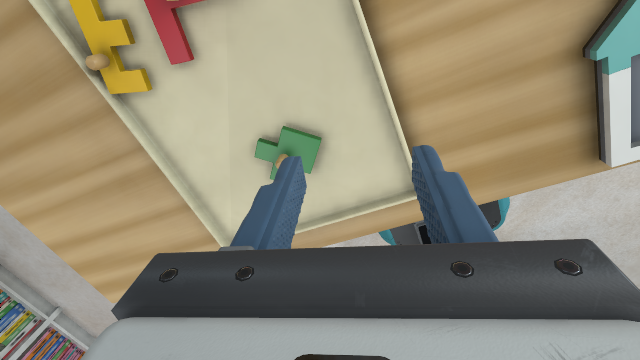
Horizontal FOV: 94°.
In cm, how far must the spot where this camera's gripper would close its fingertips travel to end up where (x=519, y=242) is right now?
9.8

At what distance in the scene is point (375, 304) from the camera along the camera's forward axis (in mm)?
62

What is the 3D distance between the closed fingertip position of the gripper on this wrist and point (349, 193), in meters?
0.197

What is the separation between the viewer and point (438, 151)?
0.324 m

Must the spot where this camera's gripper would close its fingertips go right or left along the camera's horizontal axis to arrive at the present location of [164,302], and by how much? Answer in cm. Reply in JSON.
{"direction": "left", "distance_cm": 5.6}

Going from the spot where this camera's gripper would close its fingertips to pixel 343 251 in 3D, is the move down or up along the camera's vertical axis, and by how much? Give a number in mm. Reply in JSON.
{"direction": "down", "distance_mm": 25}

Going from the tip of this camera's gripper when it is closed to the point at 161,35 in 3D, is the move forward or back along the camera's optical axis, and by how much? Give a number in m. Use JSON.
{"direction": "forward", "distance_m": 0.116}

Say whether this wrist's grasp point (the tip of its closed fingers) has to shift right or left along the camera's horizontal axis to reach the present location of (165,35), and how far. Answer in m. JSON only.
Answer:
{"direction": "left", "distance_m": 0.162}

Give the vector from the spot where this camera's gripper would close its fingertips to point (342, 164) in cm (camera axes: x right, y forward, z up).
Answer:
(0.6, 17.7, 1.1)

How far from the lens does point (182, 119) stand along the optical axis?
0.330 metres

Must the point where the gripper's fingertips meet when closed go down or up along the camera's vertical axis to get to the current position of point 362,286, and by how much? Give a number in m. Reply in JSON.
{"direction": "down", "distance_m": 0.030}

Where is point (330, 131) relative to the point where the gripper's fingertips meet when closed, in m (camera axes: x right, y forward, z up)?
(-0.009, 0.158, 0.045)

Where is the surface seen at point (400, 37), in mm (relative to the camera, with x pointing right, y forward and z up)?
(72, 272, 128)

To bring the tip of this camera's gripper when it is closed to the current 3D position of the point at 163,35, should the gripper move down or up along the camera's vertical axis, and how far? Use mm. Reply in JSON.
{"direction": "up", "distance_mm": 126}

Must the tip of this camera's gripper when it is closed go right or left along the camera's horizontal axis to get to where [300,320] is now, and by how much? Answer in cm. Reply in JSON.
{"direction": "left", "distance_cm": 2.4}

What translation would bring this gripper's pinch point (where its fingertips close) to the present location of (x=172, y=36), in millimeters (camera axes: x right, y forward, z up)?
(-155, 115, 125)

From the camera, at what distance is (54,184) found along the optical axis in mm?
400

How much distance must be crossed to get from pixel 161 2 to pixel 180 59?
0.047m

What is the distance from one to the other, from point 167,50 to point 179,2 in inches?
1.75

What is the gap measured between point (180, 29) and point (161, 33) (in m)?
0.018
